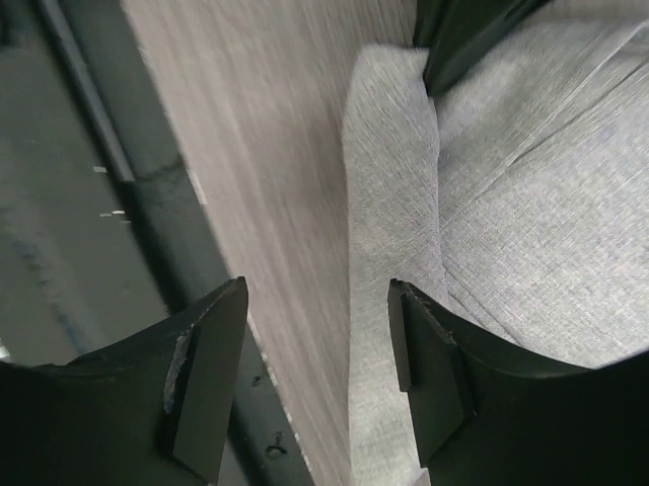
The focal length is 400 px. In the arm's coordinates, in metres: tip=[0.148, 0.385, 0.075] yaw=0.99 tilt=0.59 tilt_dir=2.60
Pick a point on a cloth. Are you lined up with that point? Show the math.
Cloth: pixel (499, 192)
Where the gripper would land: (324, 246)
Offset right in the image ≈ 0.085 m
Offset up in the image ≈ 0.029 m
Image right, in the arm's axes = (cos(yaw), sin(yaw)) = (cos(0.99), sin(0.99)) = (0.549, 0.836)
Image up, in the arm's axes = (-sin(yaw), cos(yaw)) = (-0.836, 0.549)
Move = offset right × image right + offset up × image up = 0.085 × (0.549, 0.836) + 0.029 × (-0.836, 0.549) = (0.022, 0.087) m
Target = tip + move = (0.148, 0.385) + (0.022, 0.087) = (0.170, 0.472) m
Distance to move = √(0.022² + 0.087²) = 0.090 m
Lined up (within 0.02 m)? 0.090 ≥ 0.02, so no
